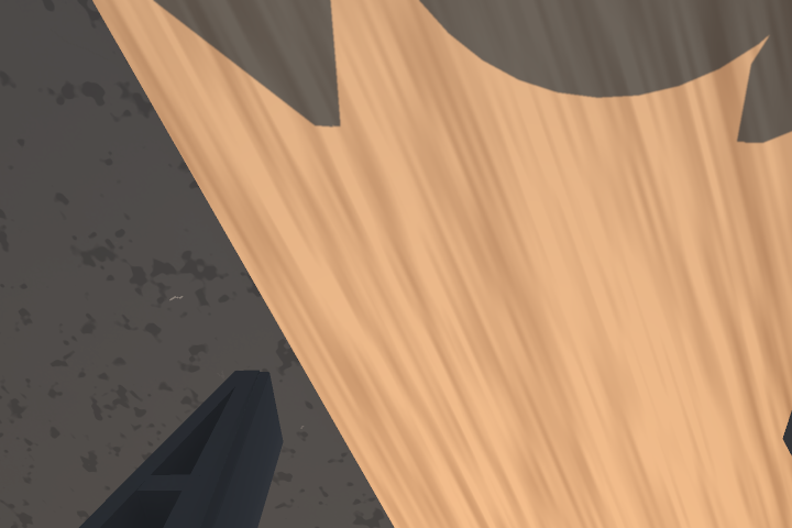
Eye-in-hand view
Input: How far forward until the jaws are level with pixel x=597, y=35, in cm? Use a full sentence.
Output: The gripper's remaining advance to be level with pixel x=597, y=35 is 7.9 cm.
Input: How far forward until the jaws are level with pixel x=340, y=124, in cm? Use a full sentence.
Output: The gripper's remaining advance to be level with pixel x=340, y=124 is 8.1 cm.
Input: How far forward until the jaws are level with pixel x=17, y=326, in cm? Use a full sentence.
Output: The gripper's remaining advance to be level with pixel x=17, y=326 is 8.2 cm.
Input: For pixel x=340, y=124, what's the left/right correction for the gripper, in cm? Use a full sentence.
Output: The left/right gap between the gripper fingers and pixel x=340, y=124 measures 4.2 cm to the left.
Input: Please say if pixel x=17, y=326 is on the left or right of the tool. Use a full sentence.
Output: To grasp pixel x=17, y=326, the jaws have to slide left.
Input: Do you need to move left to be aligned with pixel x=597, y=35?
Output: No.
